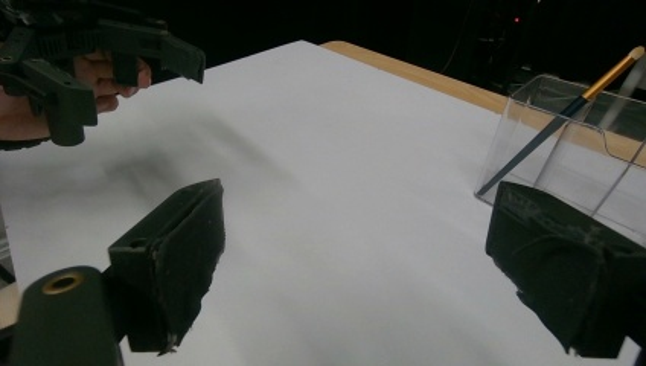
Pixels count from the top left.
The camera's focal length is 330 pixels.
Query: I need to know which of the box located at column 587, row 145 and the surface at column 576, row 342 is farther from the camera. Use a full sentence.
Result: Between the box located at column 587, row 145 and the surface at column 576, row 342, the object deeper in the scene is the box located at column 587, row 145.
Query: Taking depth into account, what's the distance between the surface at column 431, row 227 and the surface at column 275, row 331, in centimetres? Use a full sentence.
Result: The estimated distance from the surface at column 275, row 331 to the surface at column 431, row 227 is 15.2 centimetres.
Query: Which is closer to where the photo was taken from, the surface at column 370, row 105 or the surface at column 431, row 227? Use a full sentence.
Result: Of the surface at column 370, row 105 and the surface at column 431, row 227, nearest the camera position is the surface at column 431, row 227.
Query: distance camera the surface at column 275, row 331
In centimetres, please. Use a full sentence.
Result: Looking through the camera, the surface at column 275, row 331 is about 21.9 centimetres away.
Query: How far is the box located at column 587, row 145 from the surface at column 346, row 133, in centimetres? Use a full sentence.
Result: The box located at column 587, row 145 and the surface at column 346, row 133 sit about 23.0 centimetres from each other.
